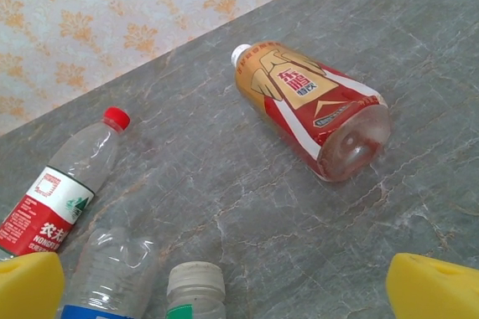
<question>If I exchange the positions of the green-labelled bottle near (195, 307) and the orange-and-red bottle near (313, 106), which way does the green-labelled bottle near (195, 307) travel in this photo, left or right?</question>
<answer>right</answer>
<question>If the gripper swept sideways toward the orange-and-red bottle near (313, 106), which of its sides, right or left, would the gripper reach first, as seen from the camera?</question>
<answer>left</answer>
<question>If someone viewed this photo upside down, would the green-labelled bottle near (195, 307) look higher than the orange-and-red bottle near (313, 106) to them?</question>
<answer>yes</answer>
<question>Measuring in pixels up from the bottom edge of the photo, is the orange-and-red bottle near (313, 106) at a lesser height than the green-labelled bottle near (195, 307)?</question>
<answer>no</answer>
